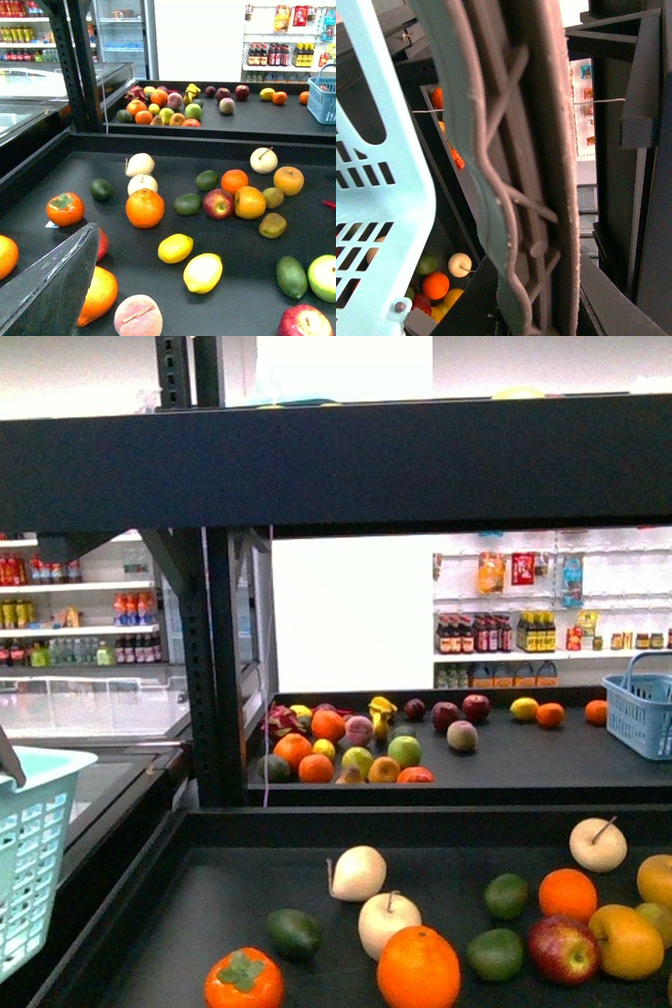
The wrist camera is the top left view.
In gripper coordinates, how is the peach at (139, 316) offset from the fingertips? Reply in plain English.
To get to the peach at (139, 316): 97 mm to the left, 353 mm down and 192 mm forward.
